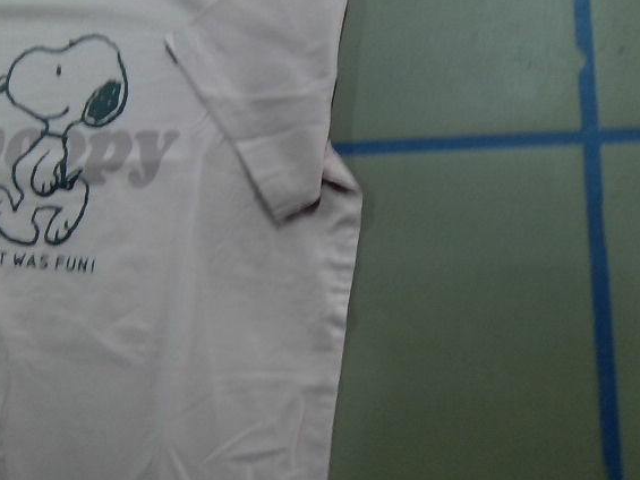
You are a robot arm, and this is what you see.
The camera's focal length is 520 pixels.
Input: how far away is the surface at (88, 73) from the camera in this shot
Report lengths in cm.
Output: 41.1 centimetres.
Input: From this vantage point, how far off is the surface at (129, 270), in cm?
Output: 36.6 centimetres.
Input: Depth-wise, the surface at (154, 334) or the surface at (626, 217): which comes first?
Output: The surface at (626, 217).
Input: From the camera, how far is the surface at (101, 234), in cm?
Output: 37.7 centimetres.
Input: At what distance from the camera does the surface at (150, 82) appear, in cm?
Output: 39.7 centimetres.
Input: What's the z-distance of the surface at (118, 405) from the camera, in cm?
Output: 35.1 centimetres.
